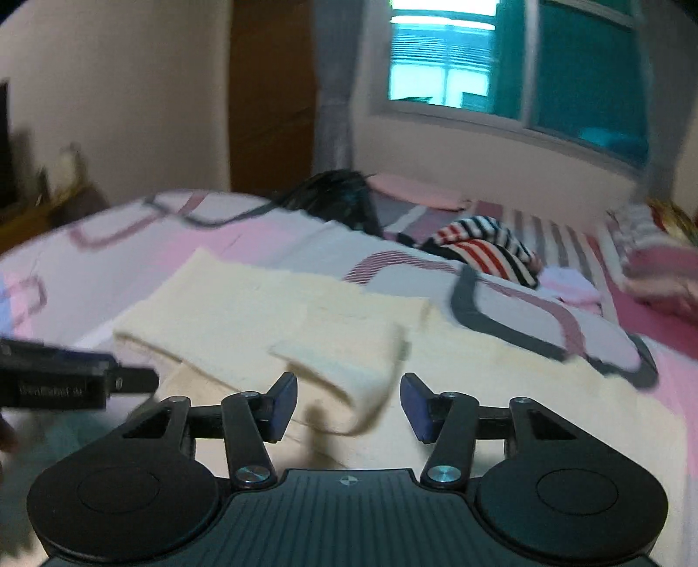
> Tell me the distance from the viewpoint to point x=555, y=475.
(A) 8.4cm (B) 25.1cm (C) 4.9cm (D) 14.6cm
(C)
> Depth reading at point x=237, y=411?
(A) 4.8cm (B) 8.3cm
(B)
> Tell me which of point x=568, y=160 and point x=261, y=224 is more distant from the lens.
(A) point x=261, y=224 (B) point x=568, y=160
(B)
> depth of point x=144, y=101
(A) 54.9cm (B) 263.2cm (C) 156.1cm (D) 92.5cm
(C)
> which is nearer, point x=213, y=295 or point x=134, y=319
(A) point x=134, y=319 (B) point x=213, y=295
(A)
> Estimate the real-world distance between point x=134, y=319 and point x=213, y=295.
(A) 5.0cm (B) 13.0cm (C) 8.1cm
(C)
